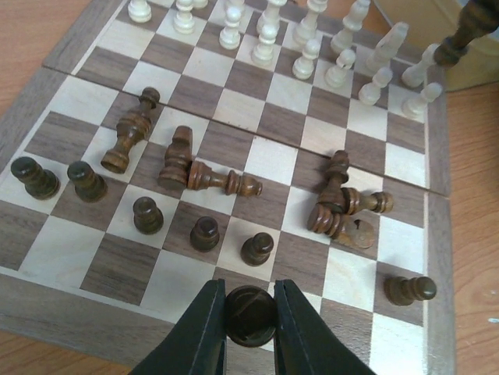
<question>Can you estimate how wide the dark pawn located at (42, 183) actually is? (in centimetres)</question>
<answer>1.3 centimetres</answer>
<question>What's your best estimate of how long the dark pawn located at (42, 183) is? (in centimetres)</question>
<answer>2.6 centimetres</answer>
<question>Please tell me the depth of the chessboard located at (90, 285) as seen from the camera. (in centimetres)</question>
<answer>15.0 centimetres</answer>
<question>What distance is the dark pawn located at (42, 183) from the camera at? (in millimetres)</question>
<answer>153 millimetres</answer>
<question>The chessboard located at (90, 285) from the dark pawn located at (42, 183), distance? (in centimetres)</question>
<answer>5.7 centimetres</answer>
